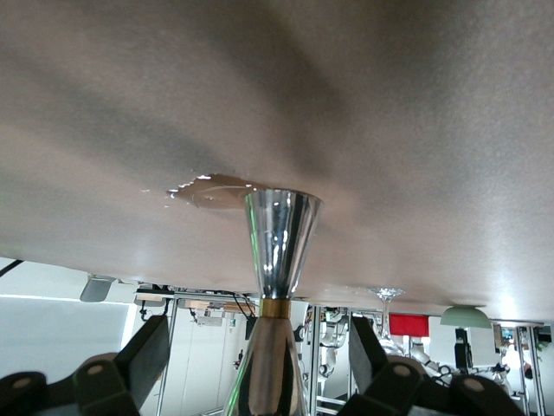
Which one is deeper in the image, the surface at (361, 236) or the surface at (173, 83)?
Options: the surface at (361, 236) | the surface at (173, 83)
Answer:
the surface at (361, 236)
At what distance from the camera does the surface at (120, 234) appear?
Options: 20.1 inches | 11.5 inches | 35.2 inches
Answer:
11.5 inches
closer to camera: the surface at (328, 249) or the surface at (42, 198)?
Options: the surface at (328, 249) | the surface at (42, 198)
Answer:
the surface at (42, 198)
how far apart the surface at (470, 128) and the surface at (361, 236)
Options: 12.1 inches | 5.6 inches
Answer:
5.6 inches
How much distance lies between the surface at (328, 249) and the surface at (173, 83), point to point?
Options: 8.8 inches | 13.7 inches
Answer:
8.8 inches
